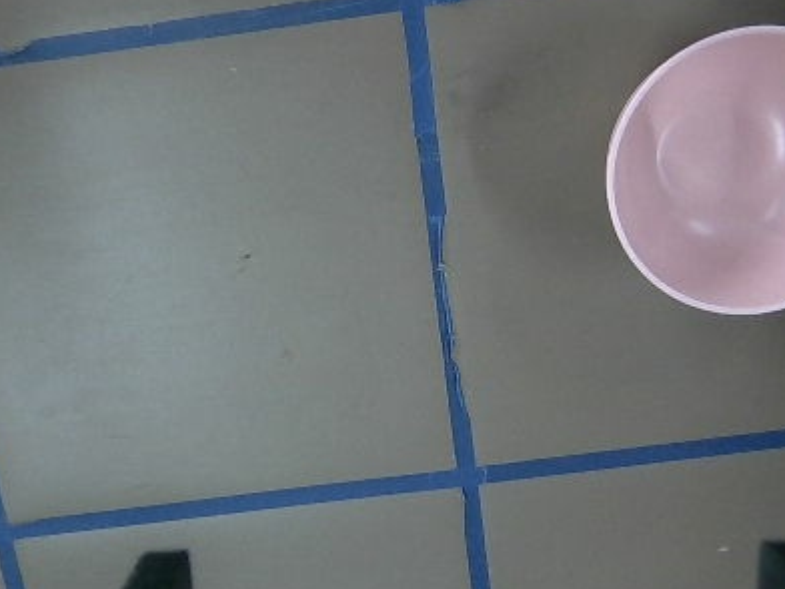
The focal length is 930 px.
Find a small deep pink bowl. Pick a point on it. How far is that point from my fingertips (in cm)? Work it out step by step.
Where the fingertips would meet: at (469, 568), depth ~ 16.0 cm
Small deep pink bowl: at (753, 151), depth ~ 42.9 cm
Forward = object depth - fingertip depth = 42.9 - 16.0 = 26.9 cm
Right of the fingertips ~ 15.2 cm
Down from the fingertips ~ -9.6 cm
Distance = sqrt(forward**2 + right**2 + down**2) = sqrt(26.9**2 + 15.2**2 + (-9.6)**2) = 32.4 cm
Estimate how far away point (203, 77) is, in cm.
42.5
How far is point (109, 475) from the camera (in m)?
0.472
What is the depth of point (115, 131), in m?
0.431
